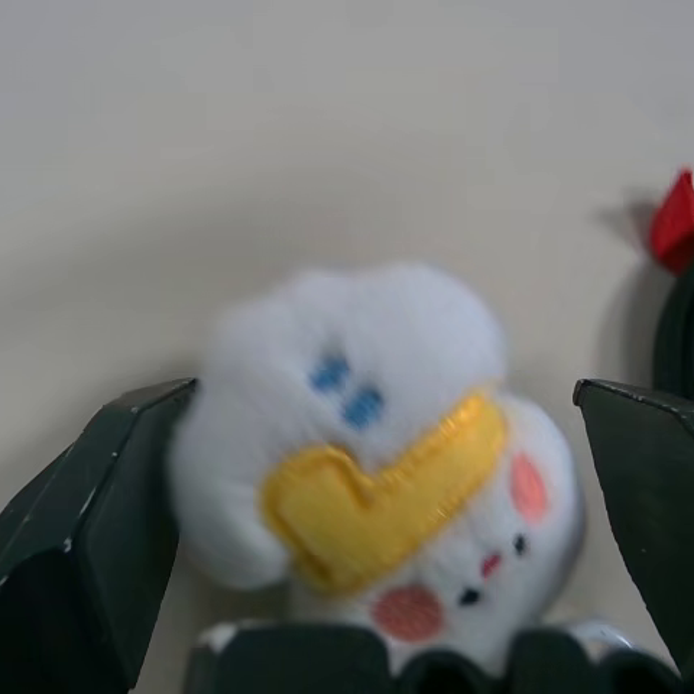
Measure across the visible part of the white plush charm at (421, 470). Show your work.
Physical size ≈ 6.4 cm
Opposite edges: (201, 365), (577, 545)
Apparent size = sqrt((577 - 201)^2 + (545 - 365)^2) = 417 px
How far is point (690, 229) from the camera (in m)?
0.135
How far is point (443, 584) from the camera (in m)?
0.078
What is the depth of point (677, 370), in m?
0.121
